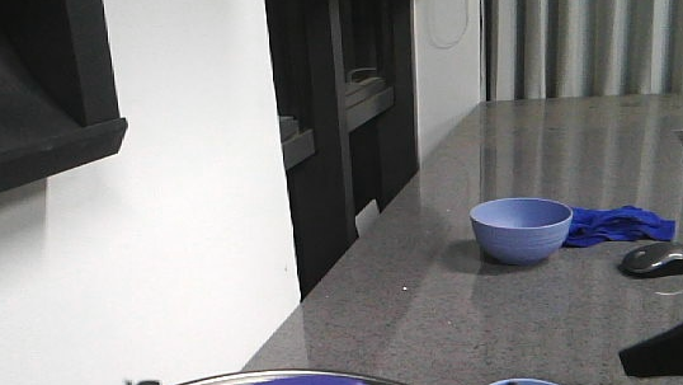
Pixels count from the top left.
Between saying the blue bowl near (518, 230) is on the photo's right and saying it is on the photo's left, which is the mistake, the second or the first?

the second

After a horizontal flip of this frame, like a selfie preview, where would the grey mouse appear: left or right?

left

